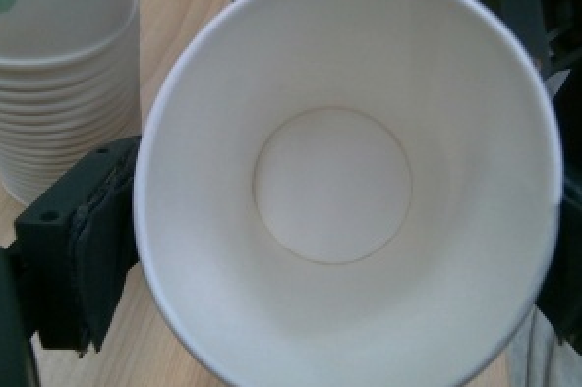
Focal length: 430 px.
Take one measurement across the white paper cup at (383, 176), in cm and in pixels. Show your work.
Real size: about 7.3 cm
Endpoints: (136, 176), (561, 176)
Size in pixels = 561 - 136 = 425 px
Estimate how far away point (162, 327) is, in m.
0.193
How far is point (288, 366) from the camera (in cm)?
7.8
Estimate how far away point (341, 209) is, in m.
0.131
